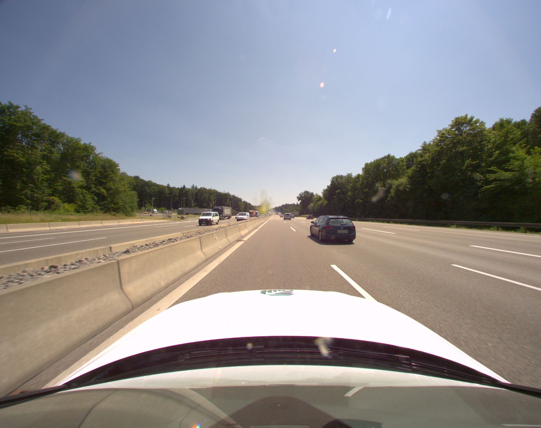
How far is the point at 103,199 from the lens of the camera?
74921mm

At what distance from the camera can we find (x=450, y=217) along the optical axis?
29.1 metres

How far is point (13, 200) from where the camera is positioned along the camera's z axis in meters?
44.3

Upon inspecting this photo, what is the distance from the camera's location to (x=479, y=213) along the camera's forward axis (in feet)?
79.9

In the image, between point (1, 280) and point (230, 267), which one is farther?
point (230, 267)

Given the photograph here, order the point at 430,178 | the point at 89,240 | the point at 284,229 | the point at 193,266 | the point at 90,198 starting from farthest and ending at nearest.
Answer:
1. the point at 90,198
2. the point at 430,178
3. the point at 284,229
4. the point at 89,240
5. the point at 193,266

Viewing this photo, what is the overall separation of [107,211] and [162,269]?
2822 inches

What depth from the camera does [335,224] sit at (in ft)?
30.4

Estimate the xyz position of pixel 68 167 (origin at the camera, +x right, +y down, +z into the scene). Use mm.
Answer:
(-56100, -12286, 55087)

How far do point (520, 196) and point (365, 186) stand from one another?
34779mm

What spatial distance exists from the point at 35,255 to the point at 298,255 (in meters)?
10.3

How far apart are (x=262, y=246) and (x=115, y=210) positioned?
68.9 meters

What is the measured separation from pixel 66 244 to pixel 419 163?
43571 mm

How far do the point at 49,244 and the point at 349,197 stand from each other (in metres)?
67.4

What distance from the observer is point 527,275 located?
195 inches

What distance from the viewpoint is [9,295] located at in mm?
1943

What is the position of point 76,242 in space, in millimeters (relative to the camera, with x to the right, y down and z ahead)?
(-11436, 1720, 11681)

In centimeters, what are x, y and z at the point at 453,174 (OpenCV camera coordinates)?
(2320, -492, 2615)

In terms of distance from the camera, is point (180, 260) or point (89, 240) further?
point (89, 240)

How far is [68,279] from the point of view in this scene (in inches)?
97.2

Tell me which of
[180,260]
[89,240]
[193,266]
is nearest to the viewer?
[180,260]

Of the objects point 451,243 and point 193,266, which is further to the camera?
point 451,243

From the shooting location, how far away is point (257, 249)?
29.4ft
